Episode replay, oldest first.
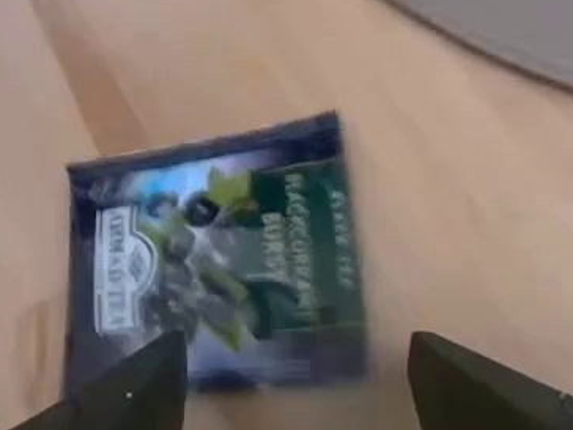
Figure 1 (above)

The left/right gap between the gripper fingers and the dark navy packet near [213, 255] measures 22 mm left.
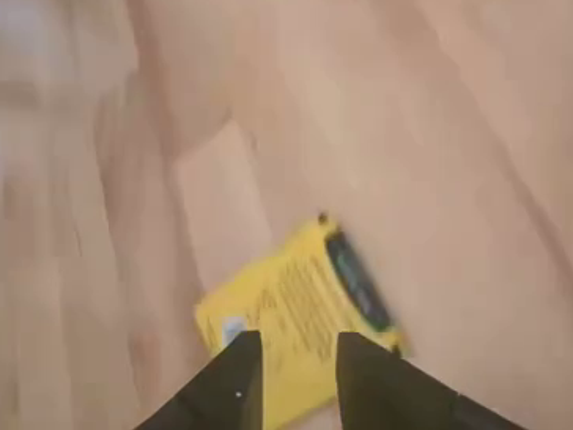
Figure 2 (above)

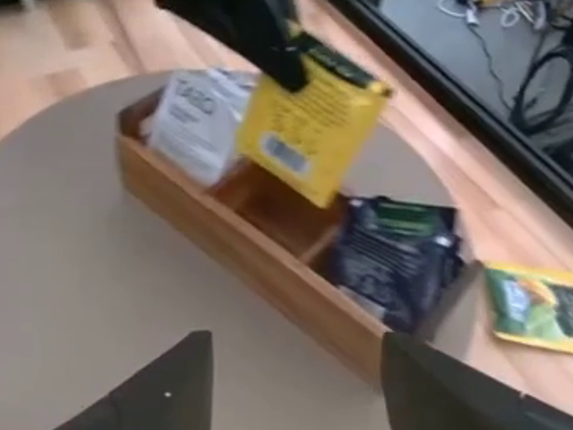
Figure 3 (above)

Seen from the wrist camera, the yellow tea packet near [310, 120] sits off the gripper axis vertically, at 34 mm up.
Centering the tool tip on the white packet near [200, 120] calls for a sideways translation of 48 mm left.
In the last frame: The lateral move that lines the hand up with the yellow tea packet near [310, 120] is 17 mm right.
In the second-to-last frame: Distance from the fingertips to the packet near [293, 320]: 91 mm.
